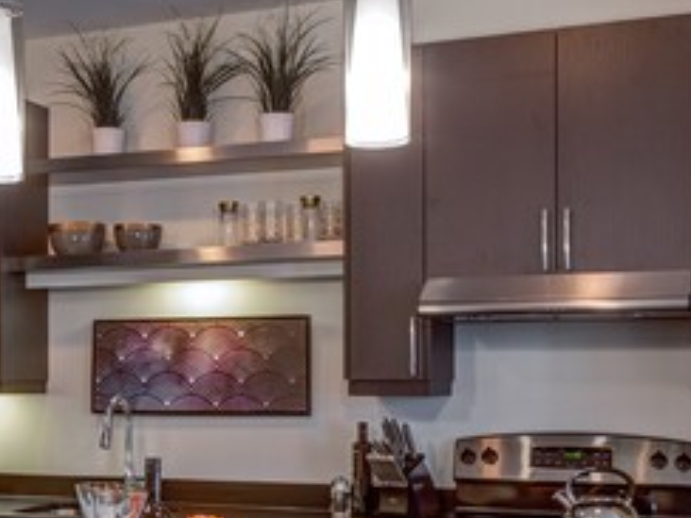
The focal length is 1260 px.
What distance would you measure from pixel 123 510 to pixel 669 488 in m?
2.20

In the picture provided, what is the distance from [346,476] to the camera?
4.36m

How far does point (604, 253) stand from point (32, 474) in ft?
7.59

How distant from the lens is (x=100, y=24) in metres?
4.72

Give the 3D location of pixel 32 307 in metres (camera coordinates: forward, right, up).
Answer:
(4.71, -1.19, -0.18)

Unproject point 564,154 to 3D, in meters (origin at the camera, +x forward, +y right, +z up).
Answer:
(3.90, 0.64, 0.30)

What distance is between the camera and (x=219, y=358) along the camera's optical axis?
4540 mm

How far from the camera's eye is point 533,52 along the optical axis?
13.0 feet

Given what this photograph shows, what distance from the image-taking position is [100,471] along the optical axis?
15.3 ft

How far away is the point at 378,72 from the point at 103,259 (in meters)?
2.65

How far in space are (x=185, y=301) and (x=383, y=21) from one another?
2802mm

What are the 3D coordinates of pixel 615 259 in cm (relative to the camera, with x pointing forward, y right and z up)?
(383, 78, -1)

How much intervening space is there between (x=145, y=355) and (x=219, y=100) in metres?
0.97

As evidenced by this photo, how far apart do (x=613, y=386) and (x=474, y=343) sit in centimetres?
46

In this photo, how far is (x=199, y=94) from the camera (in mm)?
4473

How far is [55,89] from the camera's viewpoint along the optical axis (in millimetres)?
4854

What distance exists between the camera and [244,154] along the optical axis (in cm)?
432

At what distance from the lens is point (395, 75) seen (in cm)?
197
